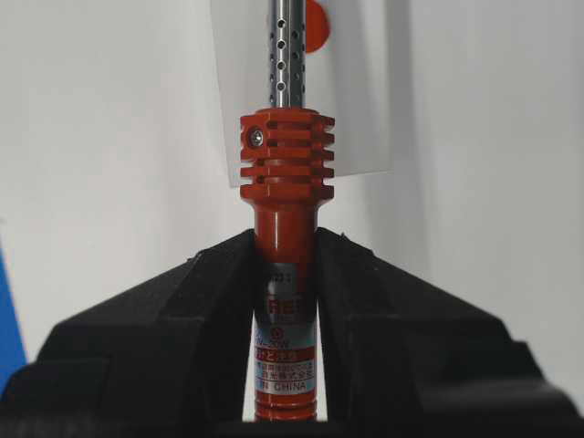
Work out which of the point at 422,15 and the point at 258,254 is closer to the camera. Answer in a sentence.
Comparing how far the point at 422,15 and the point at 258,254 are from the camera, the nearer is the point at 258,254.

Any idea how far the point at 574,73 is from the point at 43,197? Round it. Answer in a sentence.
The point at 574,73 and the point at 43,197 are 8 inches apart.

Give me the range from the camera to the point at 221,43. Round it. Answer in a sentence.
The distance from the camera to the point at 221,43 is 9 inches.

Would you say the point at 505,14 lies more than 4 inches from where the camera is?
Yes

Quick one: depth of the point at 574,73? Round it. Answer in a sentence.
The camera is separated from the point at 574,73 by 9 inches.

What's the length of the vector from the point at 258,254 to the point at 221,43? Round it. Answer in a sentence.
The real-world distance between the point at 258,254 and the point at 221,43 is approximately 4 inches.

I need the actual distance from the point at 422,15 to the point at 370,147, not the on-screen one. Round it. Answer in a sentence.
distance from the point at 422,15 to the point at 370,147 is roughly 2 inches

